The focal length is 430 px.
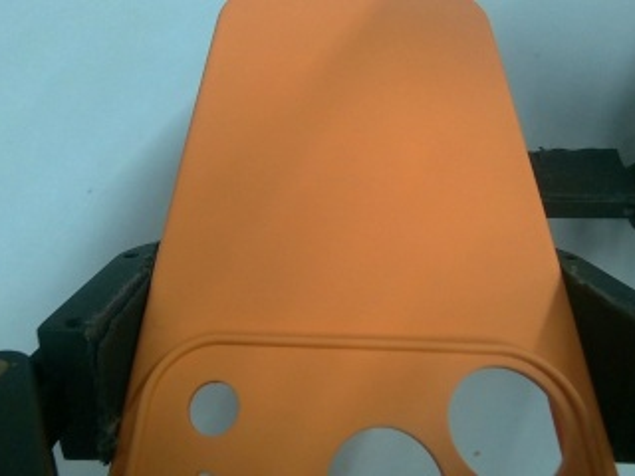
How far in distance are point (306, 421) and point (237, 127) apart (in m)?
0.061

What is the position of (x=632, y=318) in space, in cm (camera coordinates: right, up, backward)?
(4.9, -1.3, -6.9)

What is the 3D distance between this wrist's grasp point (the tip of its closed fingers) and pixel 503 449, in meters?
0.093

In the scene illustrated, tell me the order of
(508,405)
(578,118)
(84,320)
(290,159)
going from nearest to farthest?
(84,320) < (290,159) < (508,405) < (578,118)

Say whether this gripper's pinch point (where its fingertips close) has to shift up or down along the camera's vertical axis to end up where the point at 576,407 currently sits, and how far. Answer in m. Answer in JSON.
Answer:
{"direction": "down", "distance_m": 0.020}

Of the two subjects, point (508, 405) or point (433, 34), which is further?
point (508, 405)

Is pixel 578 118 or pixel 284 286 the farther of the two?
pixel 578 118

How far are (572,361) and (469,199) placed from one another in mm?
34

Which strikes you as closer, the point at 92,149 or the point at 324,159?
the point at 324,159

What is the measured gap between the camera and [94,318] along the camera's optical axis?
0.214 feet

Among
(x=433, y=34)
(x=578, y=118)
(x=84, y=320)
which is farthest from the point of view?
(x=578, y=118)

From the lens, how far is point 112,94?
186 millimetres

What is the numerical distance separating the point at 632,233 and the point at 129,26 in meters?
0.247

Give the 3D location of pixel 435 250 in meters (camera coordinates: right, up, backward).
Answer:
(0.022, -0.002, -0.081)

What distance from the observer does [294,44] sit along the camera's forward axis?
10.8cm

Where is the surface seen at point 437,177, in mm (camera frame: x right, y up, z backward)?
(24, 12, -89)

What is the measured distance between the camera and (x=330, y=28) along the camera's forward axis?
11.2 centimetres

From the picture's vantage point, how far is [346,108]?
0.096m

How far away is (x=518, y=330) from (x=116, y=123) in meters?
0.173

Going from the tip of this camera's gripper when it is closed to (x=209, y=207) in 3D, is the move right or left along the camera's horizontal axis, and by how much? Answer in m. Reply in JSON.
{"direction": "left", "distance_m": 0.027}

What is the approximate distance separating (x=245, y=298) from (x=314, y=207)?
0.074ft

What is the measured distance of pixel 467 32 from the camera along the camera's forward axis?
0.115 metres

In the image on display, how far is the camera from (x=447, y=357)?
0.237 feet

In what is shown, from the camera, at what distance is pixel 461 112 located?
0.097 meters

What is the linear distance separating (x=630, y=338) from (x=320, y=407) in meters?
0.050

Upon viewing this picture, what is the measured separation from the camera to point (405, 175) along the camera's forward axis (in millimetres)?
89

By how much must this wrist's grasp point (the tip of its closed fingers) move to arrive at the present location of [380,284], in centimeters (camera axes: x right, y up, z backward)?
(0.5, -0.1, 3.6)
